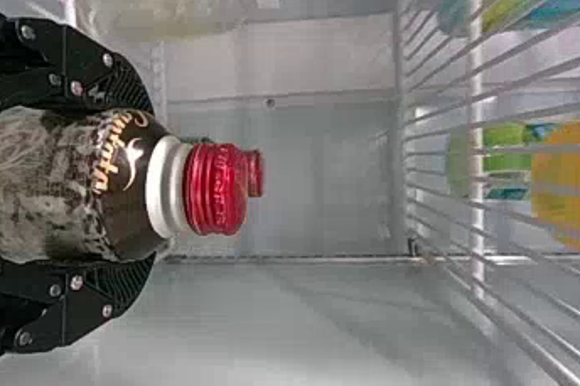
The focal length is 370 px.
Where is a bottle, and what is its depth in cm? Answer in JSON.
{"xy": [90, 186], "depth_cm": 13.3}
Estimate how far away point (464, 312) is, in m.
0.261
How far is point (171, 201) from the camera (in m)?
0.146
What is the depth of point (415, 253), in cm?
39.5
